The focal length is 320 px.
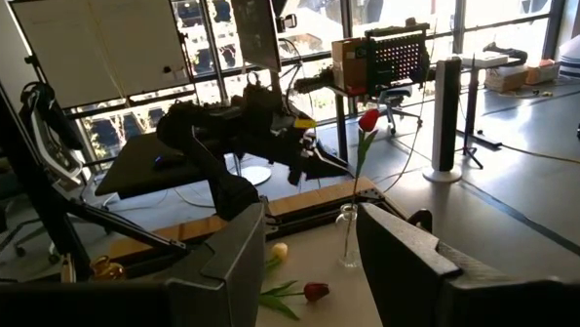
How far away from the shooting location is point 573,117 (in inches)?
126.48

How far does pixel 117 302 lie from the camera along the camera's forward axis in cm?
3.4

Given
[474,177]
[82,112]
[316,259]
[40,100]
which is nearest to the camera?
[316,259]

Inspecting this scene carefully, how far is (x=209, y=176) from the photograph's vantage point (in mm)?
737

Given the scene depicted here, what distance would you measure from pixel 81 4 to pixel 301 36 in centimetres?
210.4

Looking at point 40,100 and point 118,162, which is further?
point 40,100

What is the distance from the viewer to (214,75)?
3.416 metres

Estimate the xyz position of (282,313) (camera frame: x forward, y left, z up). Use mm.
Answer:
(578, 14, -275)

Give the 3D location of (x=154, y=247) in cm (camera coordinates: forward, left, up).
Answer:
(78.7, 34.0, -21.0)

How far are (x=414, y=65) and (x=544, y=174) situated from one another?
1.296m

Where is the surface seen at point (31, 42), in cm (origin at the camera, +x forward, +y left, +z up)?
(267.3, 222.9, 104.3)

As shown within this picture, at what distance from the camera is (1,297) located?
34 millimetres

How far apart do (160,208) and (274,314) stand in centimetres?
239.5

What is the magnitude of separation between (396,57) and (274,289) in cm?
213.7

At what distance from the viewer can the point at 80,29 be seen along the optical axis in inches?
107.92

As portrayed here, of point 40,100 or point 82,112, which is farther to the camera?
point 82,112

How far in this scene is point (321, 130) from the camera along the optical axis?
11.859 feet

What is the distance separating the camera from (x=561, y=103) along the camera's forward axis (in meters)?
3.605

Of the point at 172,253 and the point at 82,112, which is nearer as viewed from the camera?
the point at 172,253

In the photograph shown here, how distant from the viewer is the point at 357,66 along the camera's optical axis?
237.2cm

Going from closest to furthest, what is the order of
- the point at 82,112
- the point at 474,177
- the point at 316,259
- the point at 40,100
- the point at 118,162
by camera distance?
the point at 316,259
the point at 118,162
the point at 40,100
the point at 474,177
the point at 82,112

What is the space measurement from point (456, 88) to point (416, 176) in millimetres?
758

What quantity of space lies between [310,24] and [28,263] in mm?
3353
